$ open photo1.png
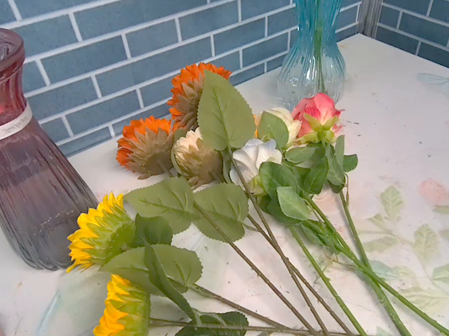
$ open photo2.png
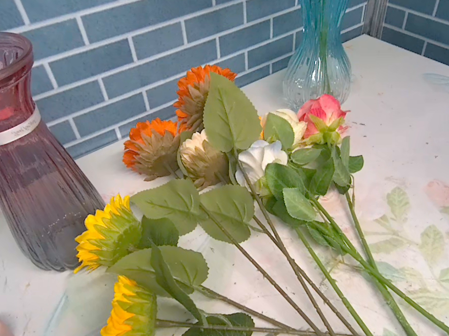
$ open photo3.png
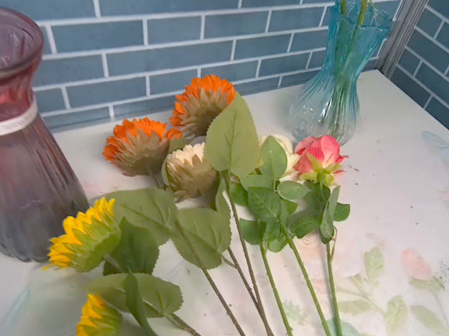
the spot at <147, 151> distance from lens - 45 centimetres
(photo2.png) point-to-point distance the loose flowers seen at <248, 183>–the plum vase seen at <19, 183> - 23 centimetres
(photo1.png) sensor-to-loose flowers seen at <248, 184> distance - 40 centimetres
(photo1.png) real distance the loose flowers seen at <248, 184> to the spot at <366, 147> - 22 centimetres
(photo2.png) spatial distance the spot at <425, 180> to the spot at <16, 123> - 47 centimetres
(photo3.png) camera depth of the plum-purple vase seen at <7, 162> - 31 centimetres
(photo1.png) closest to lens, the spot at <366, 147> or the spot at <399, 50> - the spot at <366, 147>
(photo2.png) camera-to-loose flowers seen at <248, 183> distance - 42 centimetres
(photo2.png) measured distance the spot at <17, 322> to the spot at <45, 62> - 32 centimetres
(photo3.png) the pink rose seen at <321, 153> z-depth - 49 centimetres
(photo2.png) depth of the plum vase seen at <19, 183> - 34 centimetres
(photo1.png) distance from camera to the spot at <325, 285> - 35 centimetres
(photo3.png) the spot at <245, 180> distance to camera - 44 centimetres
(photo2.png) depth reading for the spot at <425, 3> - 72 centimetres
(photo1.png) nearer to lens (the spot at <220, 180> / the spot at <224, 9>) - the spot at <220, 180>
